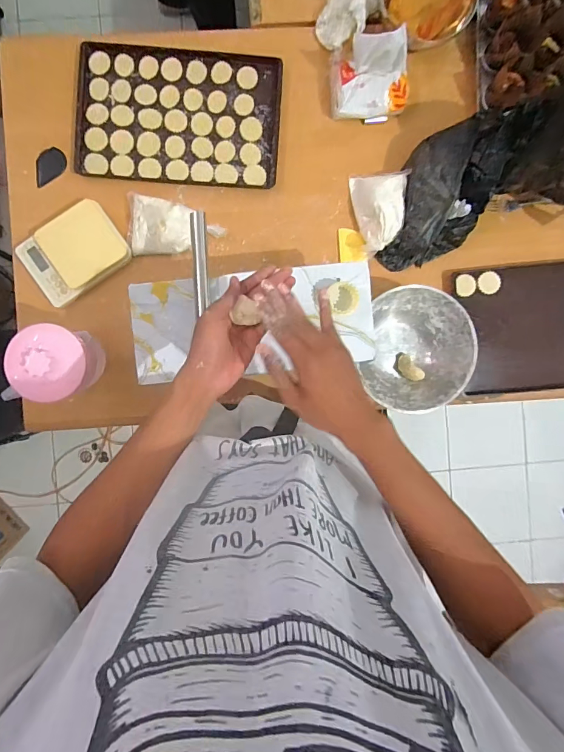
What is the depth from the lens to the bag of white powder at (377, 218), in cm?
72.3
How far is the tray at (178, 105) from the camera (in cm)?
73.3
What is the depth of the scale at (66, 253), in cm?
72.3
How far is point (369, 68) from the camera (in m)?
0.635
